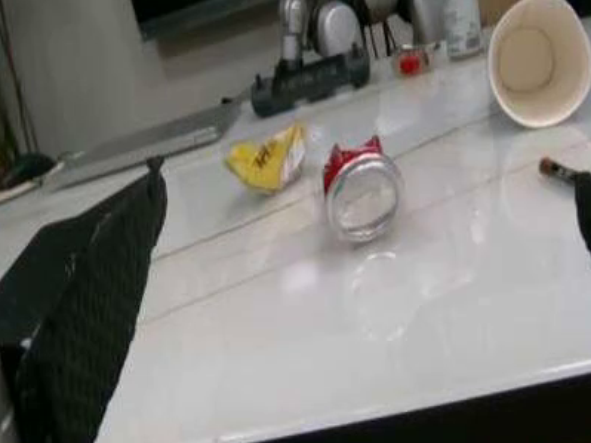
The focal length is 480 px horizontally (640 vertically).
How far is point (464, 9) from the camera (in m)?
0.75
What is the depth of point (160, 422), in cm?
27.6
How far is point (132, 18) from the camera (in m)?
2.60
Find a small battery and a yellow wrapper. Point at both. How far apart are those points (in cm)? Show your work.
Small battery: at (362, 178), depth ≈ 33.9 cm
Yellow wrapper: at (267, 166), depth ≈ 49.6 cm
Difference across the image ≈ 8.5 cm
Depth difference = 49.6 - 33.9 = 15.7 cm
Straight-line distance = sqrt(difference across the image^2 + depth difference^2) = sqrt(8.5^2 + 15.7^2) = 17.9 cm
